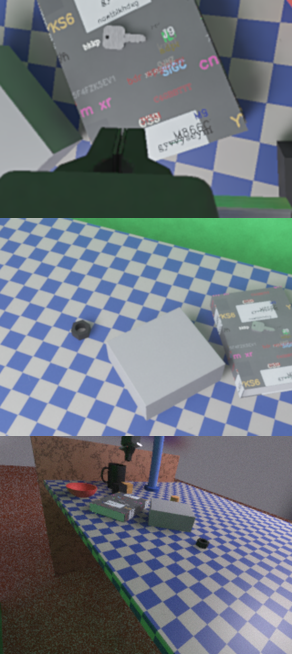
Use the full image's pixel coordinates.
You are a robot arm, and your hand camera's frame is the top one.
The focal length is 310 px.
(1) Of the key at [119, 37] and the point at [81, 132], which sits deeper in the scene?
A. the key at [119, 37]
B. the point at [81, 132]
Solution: B
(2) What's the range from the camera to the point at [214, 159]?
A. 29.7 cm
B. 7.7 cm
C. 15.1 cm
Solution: A
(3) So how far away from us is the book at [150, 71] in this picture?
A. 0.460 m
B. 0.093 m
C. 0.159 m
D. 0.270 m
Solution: D
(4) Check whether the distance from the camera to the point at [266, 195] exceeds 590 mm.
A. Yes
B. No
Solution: B
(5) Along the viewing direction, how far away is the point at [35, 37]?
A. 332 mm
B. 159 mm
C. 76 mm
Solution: A
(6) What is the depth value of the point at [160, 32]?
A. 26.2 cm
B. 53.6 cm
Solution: A
